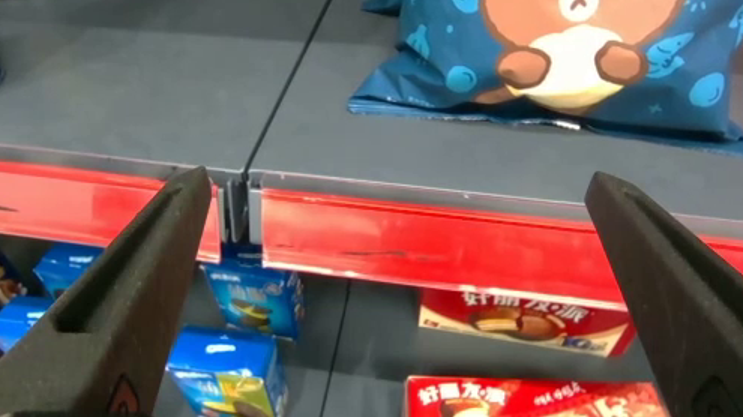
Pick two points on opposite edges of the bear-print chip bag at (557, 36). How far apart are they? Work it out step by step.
True span: about 15.6 cm
Edge pixels: (399, 31), (738, 43)
Span in the image = sqrt((738 - 399)^2 + (43 - 31)^2) = 339 px
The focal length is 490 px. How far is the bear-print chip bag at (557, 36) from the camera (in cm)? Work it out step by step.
Distance = focal length * true span / span in the image = 490 * 15.6 / 339 = 22.5 cm
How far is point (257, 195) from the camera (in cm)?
24.3
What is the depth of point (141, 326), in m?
0.081
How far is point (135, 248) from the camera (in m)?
0.091
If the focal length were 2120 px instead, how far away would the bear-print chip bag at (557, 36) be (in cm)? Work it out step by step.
Distance = focal length * true span / span in the image = 2120 * 15.6 / 339 = 97.6 cm
